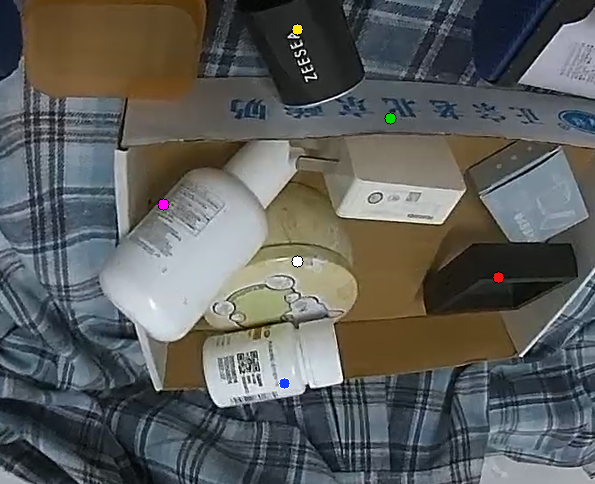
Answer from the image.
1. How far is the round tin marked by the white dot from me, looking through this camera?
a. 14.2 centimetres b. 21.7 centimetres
b. 21.7 centimetres
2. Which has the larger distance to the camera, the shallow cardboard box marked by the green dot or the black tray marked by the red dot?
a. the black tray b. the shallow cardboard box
a. the black tray
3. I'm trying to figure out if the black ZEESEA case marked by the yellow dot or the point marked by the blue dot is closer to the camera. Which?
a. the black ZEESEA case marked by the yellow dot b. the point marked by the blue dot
a. the black ZEESEA case marked by the yellow dot
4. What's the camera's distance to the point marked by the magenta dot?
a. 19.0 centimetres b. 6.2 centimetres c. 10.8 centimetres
a. 19.0 centimetres
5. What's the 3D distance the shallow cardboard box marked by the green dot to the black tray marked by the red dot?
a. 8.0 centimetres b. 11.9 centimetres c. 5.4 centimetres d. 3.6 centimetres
b. 11.9 centimetres
